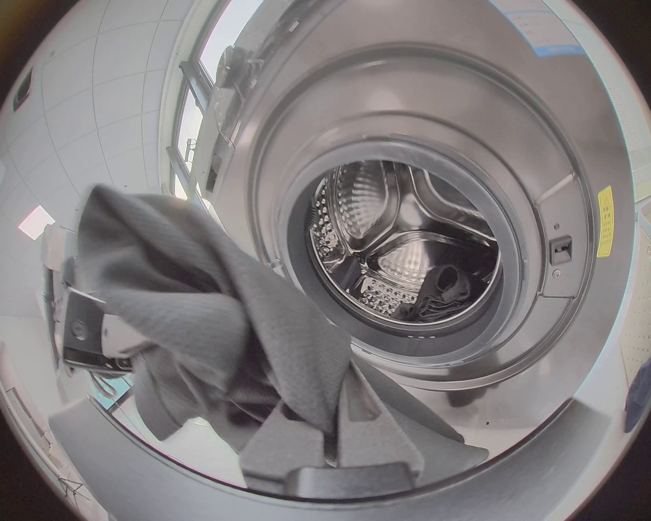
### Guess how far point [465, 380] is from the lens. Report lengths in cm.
It's roughly 19.6 centimetres from the lens.

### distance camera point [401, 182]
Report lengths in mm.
371 millimetres, roughly.

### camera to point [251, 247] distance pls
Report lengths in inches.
Depth: 13.3 inches.

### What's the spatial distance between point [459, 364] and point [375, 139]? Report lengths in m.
Close to 0.295 metres.

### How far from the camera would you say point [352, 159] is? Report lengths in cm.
14.0 centimetres or so.

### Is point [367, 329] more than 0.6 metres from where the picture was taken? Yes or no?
no

